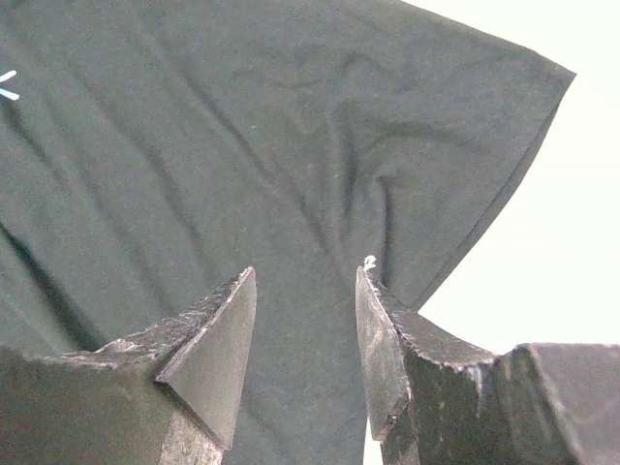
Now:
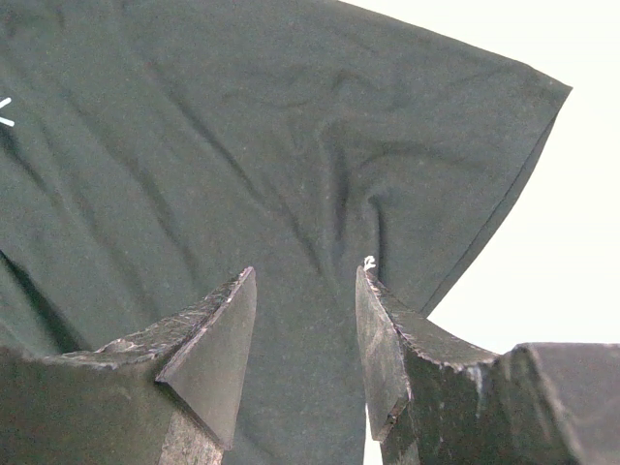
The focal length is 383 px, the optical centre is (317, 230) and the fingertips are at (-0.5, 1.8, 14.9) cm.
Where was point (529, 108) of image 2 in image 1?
[534, 93]
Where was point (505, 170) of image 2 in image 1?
[509, 153]
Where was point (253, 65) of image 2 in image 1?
[263, 44]
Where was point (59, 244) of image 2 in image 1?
[63, 219]
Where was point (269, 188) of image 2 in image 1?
[278, 166]
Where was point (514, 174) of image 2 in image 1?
[518, 158]
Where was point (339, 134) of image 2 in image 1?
[349, 114]
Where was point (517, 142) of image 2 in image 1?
[522, 127]
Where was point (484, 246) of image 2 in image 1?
[487, 229]
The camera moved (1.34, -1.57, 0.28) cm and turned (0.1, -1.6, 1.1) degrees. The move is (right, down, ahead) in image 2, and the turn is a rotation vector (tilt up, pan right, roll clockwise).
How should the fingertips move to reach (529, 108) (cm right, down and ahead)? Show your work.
Same point in image 1: (534, 93)
Lens distortion: small
Corrected for the turn = (534, 93) rotated by (-0.1, 1.6, -1.1) degrees = (545, 87)
Parallax in y = 87 - 108 = -21 px
Pixels from centre = 87 - 230 = -143 px
Depth = (focal length · move down - pixels from centre · move ahead) / parallax = (383 · (-1.57) - (-143) · 0.28) / (-21) = (-601.31 - (-40.04)) / (-21) = -561.27 / (-21) = 26.7 cm
Right of the camera ≈ 15.0 cm
Down from the camera ≈ -8.6 cm
From the fingertips = (right, down, depth) - fingertips = (15.0, -8.6, 26.7) - (-0.5, 1.8, 14.9) = (15.5, -10.4, 11.8) cm
If I closed now, would that point be between the fingertips? no
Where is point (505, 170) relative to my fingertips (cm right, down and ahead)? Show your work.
Same point in image 1: (509, 153)
Lens distortion: small
Corrected for the turn = (509, 153) rotated by (-0.1, 1.6, -1.1) degrees = (521, 149)
Parallax in y = 149 - 170 = -21 px
Pixels from centre = 149 - 230 = -81 px
Depth = (focal length · move down - pixels from centre · move ahead) / parallax = (383 · (-1.57) - (-81) · 0.28) / (-21) = (-601.31 - (-22.68)) / (-21) = -578.63 / (-21) = 27.6 cm
Right of the camera = (x - centre x) · depth / focal length = (505 - 317) · 27.6 / 383 = 13.5 cm
Down from the camera = (y - centre y) · depth / focal length = (170 - 230) · 27.6 / 383 = -4.3 cm
From the fingertips = (right, down, depth) - fingertips = (13.5, -4.3, 27.6) - (-0.5, 1.8, 14.9) = (14.0, -6.1, 12.7) cm
If I closed now, would that point be between the fingertips? no
